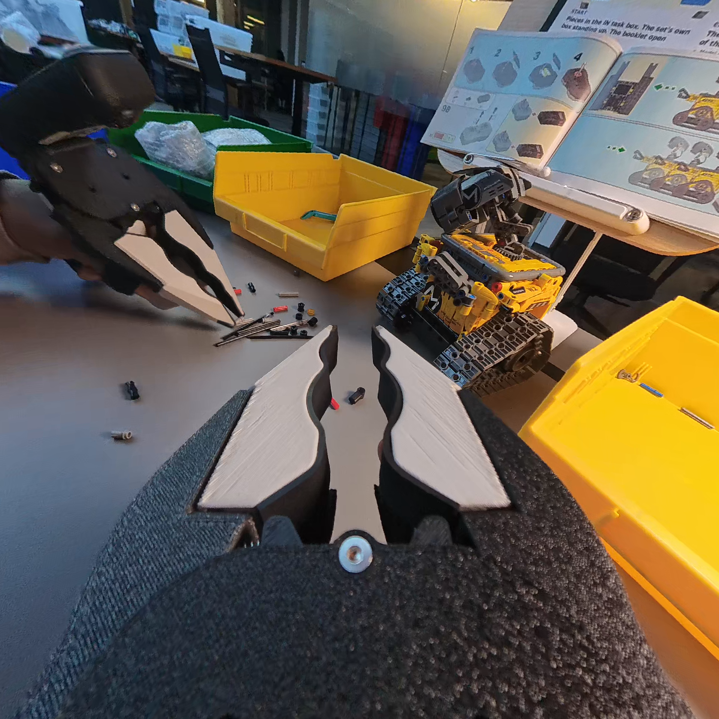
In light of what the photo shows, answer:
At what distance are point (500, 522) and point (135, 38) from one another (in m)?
6.705

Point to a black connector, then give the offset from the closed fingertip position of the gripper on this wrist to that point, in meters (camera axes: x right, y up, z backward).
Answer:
[356,396], offset (-0.003, -0.046, -0.102)

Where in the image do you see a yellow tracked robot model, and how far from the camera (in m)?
(478, 296), 0.241 m

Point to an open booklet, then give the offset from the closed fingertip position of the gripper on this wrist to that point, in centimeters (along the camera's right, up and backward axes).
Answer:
(583, 109), offset (23.6, 24.9, -16.5)

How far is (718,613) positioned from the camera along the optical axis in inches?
5.88

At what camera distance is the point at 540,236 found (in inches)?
128.14

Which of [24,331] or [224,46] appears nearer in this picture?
[24,331]

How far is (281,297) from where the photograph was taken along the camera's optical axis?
0.356 metres

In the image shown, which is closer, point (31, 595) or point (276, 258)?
point (31, 595)

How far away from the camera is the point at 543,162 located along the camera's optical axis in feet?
1.102

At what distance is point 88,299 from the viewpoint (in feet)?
0.939

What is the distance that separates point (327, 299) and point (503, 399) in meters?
0.229

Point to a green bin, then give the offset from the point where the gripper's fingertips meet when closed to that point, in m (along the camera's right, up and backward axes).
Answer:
[233, 132], offset (-0.239, 0.417, -0.420)

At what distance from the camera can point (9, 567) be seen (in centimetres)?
14.0

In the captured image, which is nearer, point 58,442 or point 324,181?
point 58,442

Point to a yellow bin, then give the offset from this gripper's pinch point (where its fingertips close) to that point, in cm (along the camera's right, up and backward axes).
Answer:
[322, 249], offset (-4.3, 11.6, -20.5)

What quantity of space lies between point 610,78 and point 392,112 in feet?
16.693

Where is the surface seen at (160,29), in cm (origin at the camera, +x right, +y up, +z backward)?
(-265.7, 441.5, -403.5)

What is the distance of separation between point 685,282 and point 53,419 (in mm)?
4031

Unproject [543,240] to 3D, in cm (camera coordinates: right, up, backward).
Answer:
(195.7, 126.0, -320.8)

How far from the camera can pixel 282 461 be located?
2.84 inches

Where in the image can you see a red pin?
(333,403)

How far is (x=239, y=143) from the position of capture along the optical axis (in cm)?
55.0
